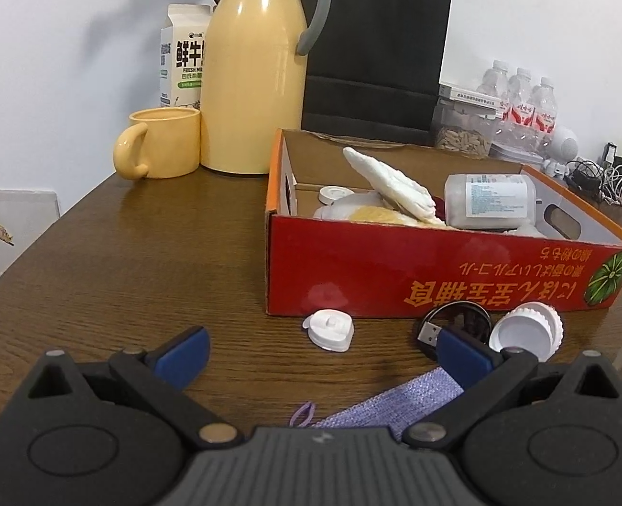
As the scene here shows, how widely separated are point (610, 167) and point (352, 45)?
688 mm

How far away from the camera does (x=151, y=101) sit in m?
0.617

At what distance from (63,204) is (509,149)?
3.248ft

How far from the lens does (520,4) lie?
19.93 inches

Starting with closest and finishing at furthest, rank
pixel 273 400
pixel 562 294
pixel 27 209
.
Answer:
pixel 273 400 < pixel 562 294 < pixel 27 209

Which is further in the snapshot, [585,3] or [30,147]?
[30,147]

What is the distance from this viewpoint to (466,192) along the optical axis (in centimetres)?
28.0

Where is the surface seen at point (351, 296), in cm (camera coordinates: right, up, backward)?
(2.4, -2.6, -21.4)

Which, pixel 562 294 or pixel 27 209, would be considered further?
pixel 27 209

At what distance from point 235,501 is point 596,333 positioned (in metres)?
0.310

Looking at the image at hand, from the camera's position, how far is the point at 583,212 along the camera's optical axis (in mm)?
297

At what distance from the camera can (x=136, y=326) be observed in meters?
0.200

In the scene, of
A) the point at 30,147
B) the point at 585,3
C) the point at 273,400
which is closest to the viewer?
the point at 273,400

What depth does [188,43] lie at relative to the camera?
42.1 centimetres

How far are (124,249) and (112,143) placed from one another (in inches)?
20.66

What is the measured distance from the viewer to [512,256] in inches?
8.07

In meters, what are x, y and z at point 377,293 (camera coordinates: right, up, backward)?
(0.040, -0.024, -0.214)

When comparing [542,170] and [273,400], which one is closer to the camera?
[273,400]

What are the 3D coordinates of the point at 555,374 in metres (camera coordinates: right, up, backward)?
(0.067, -0.034, -0.077)

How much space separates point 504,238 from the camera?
0.644 feet

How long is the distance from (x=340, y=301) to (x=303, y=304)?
0.022 meters

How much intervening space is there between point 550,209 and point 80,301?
470 millimetres

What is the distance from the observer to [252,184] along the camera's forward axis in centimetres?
41.5
